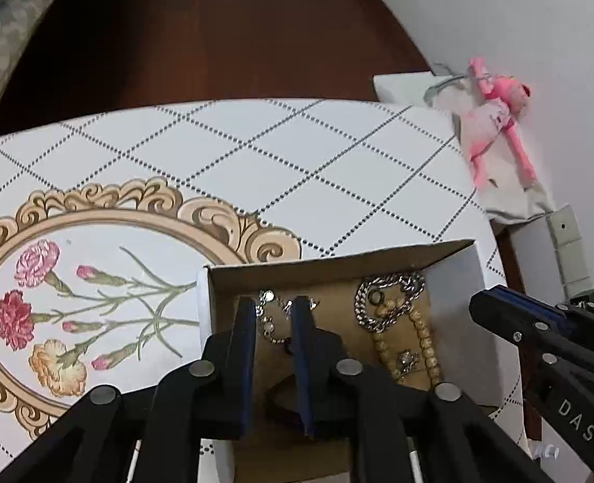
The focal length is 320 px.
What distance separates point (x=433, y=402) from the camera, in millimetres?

66 mm

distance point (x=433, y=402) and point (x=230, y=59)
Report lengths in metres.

1.024 m

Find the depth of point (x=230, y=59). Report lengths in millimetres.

864 mm

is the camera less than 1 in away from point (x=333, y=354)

no

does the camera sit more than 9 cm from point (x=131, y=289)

yes

